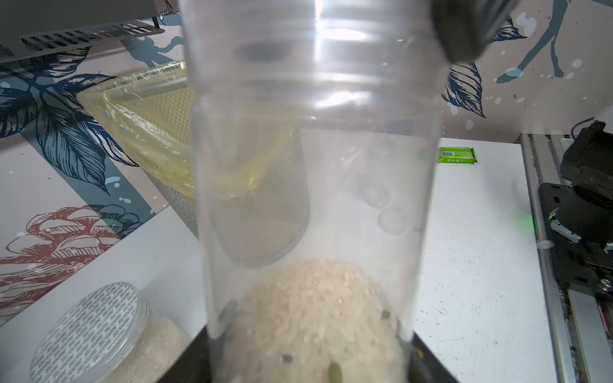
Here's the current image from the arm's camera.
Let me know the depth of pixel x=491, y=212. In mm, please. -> 365 millimeters or so.
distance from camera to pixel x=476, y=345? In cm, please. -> About 23.8 centimeters.
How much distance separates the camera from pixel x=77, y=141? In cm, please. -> Estimated at 44.0 centimeters.
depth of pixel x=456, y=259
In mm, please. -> It's about 315 millimeters away.
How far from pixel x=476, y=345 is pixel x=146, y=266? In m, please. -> That's roughly 0.526 meters.
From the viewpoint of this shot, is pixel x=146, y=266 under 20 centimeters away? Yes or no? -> No.
